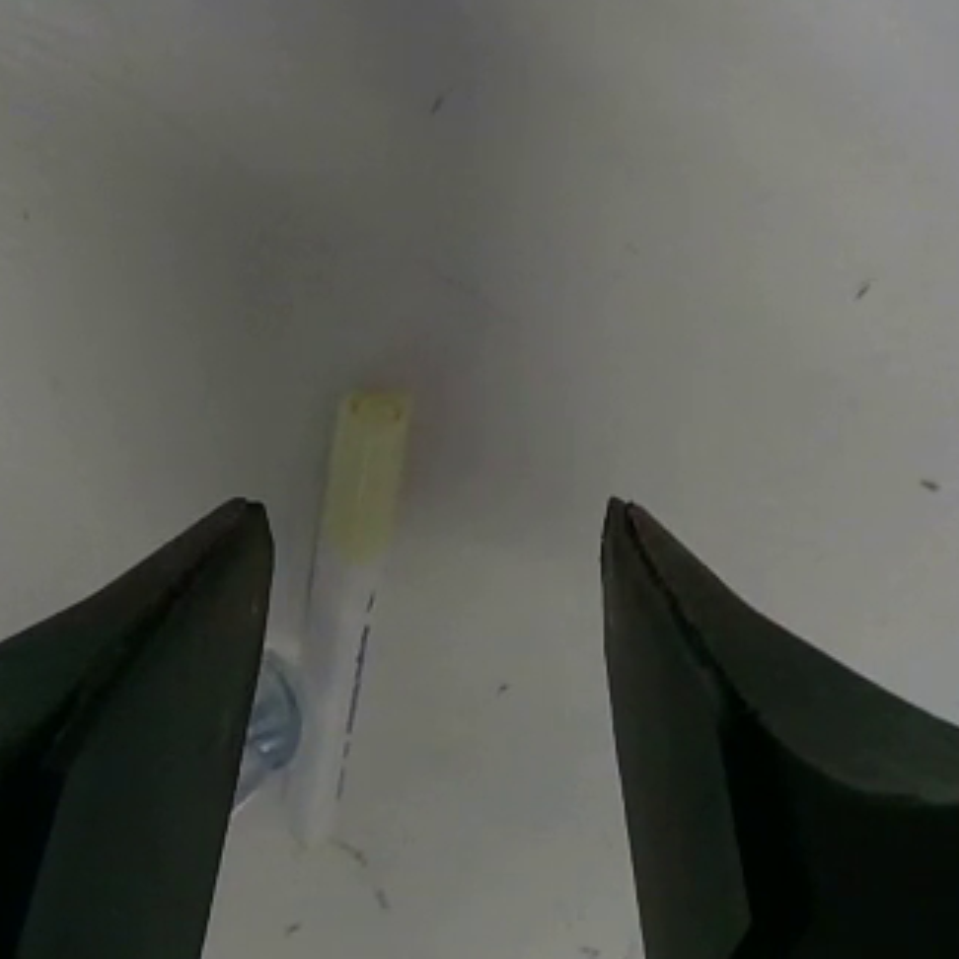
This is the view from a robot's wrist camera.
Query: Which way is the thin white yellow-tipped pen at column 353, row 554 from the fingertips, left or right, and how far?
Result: Left: 19 mm
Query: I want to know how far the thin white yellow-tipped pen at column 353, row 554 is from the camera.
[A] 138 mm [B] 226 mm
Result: B
